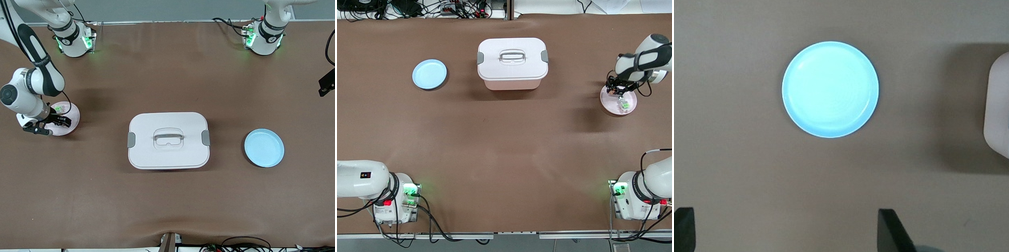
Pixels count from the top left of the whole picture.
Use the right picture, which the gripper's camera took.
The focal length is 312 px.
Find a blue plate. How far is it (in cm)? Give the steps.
Position in the image: (831, 88)
Edge pixels: (796, 55), (865, 124)
Size in pixels = √((865 − 796)² + (124 − 55)²) = 98 px
Actual size ≈ 18.8 cm
Depth = focal length × actual size ÷ size in pixels = 312 × 18.8 ÷ 98 = 59.9 cm
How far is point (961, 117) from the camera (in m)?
0.610
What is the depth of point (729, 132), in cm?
63.3
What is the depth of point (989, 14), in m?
0.584
